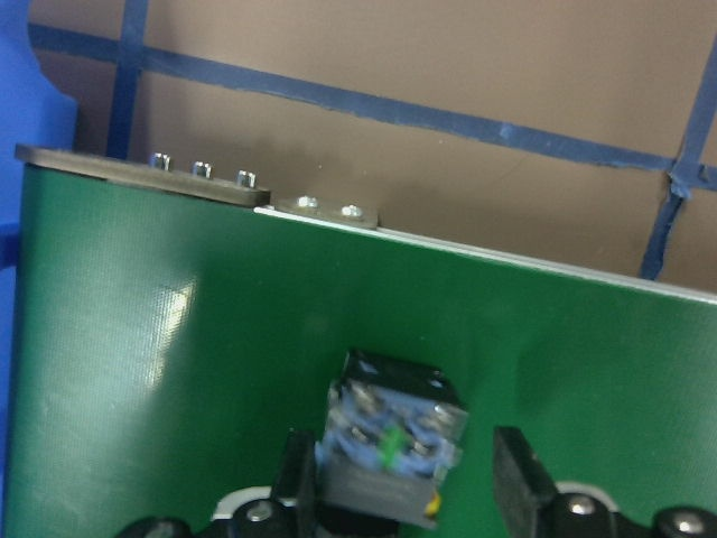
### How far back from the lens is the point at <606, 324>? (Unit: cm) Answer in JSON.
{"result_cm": 16.5}

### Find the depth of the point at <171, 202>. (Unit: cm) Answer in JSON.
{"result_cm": 16.5}

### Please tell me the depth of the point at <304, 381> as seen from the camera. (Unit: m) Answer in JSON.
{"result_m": 0.175}

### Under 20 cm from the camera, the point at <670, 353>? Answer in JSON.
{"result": true}

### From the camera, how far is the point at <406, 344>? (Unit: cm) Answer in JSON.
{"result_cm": 17.1}

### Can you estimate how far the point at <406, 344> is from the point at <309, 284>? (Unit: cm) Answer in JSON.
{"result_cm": 3.7}

